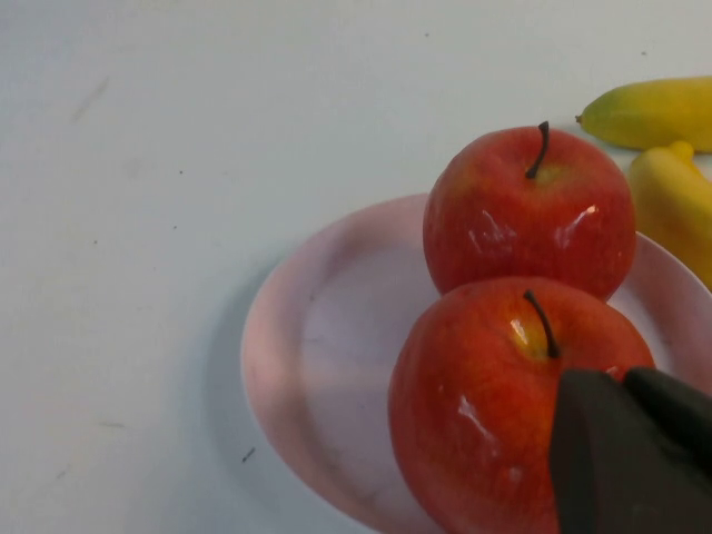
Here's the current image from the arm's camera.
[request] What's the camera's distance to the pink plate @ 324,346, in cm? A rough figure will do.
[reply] 28 cm
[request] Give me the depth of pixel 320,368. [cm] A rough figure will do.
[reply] 28 cm
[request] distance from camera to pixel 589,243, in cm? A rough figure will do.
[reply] 22 cm
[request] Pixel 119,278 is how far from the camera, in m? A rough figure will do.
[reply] 0.33 m
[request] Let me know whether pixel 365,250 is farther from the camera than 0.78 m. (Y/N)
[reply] N
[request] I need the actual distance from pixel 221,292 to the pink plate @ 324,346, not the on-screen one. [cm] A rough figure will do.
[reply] 6 cm
